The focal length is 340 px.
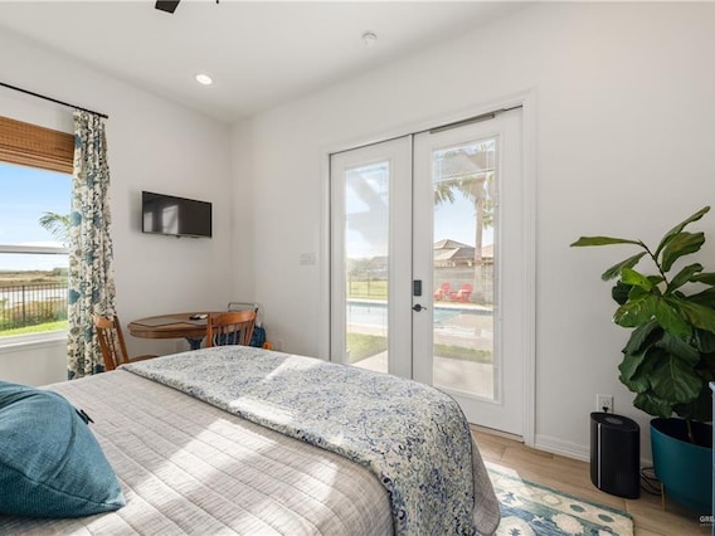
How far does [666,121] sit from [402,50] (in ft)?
6.04

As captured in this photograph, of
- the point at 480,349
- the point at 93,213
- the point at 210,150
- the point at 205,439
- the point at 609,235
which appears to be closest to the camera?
the point at 205,439

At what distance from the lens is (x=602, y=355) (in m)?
1.96

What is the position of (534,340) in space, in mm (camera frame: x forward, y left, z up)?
(2166, -1151, -469)

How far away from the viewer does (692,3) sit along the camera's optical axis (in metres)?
1.75

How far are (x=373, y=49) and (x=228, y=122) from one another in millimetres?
2144

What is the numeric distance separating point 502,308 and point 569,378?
1.87 feet

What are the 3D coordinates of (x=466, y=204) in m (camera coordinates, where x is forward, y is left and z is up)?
(2.51, -0.82, 0.48)

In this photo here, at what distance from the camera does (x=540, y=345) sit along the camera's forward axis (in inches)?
84.8

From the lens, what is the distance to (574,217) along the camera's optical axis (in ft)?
6.74

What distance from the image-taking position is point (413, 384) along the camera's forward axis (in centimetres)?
145

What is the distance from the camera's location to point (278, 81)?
317 cm

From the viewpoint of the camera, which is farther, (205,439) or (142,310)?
(142,310)

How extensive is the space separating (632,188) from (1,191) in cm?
435

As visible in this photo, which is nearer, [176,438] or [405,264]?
[176,438]

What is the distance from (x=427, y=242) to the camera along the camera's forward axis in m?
2.67

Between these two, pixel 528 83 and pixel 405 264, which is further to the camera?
pixel 405 264

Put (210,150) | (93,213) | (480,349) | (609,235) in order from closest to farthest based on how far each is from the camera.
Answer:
(609,235)
(480,349)
(93,213)
(210,150)

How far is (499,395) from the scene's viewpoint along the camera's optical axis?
2359mm

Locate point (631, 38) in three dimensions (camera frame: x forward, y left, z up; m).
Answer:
(1.90, -1.58, 1.32)

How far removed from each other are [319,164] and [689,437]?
3.18m

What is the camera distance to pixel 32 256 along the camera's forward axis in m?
2.81

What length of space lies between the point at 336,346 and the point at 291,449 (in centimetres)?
225
